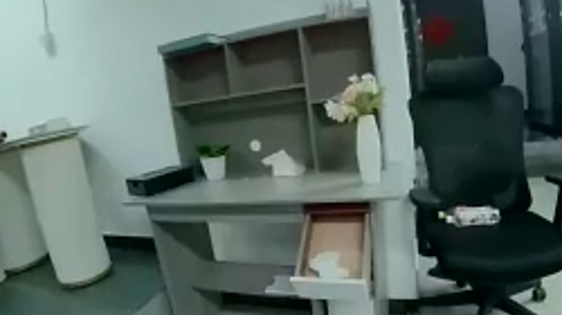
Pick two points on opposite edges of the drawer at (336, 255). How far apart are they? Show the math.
Physical size ≈ 20.5 cm
Edge pixels: (300, 255), (369, 255)
Apparent size = 369 - 300 = 69 px
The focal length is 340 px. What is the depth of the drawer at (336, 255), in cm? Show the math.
Depth = focal length * physical size / apparent size = 340 * 20.5 / 69 = 101.0 cm
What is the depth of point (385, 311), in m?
1.275
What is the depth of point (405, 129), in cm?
125.6
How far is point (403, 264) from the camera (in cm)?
139.6
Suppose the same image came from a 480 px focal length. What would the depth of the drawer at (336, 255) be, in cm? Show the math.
Depth = focal length * physical size / apparent size = 480 * 20.5 / 69 = 142.6 cm
